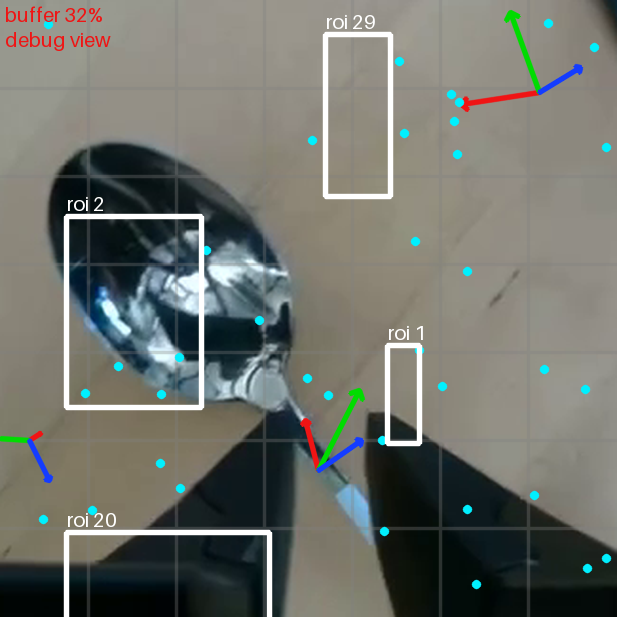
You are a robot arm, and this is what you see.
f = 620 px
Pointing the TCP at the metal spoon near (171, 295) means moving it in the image up.
